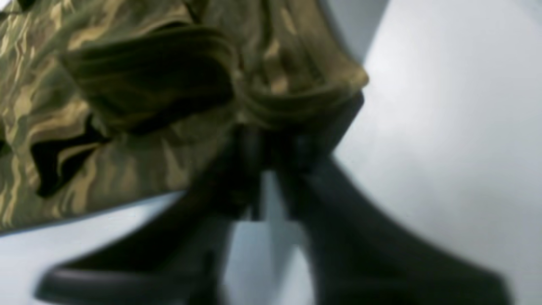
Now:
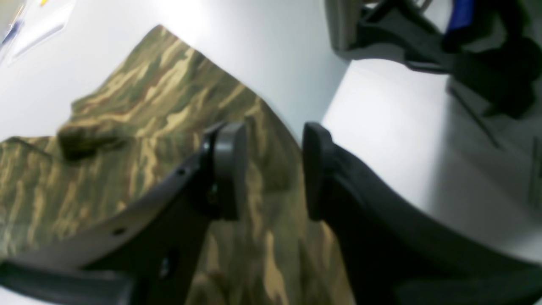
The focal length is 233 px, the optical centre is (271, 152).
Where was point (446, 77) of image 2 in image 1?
out of view
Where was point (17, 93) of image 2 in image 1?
out of view
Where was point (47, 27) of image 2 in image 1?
out of view
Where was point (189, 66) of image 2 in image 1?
out of view
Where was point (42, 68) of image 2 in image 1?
out of view
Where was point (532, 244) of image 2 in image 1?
out of view
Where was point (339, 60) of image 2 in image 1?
out of view
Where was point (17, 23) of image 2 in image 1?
out of view
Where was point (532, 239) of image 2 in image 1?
out of view
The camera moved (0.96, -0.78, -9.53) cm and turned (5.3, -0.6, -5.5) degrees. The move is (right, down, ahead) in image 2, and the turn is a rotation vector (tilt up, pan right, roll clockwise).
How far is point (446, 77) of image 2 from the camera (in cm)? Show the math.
Match in image 1: out of view, so can't triangulate
Depth ≈ 20.4 cm
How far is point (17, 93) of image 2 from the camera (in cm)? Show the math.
Match in image 1: out of view, so can't triangulate
Depth ≈ 40.9 cm
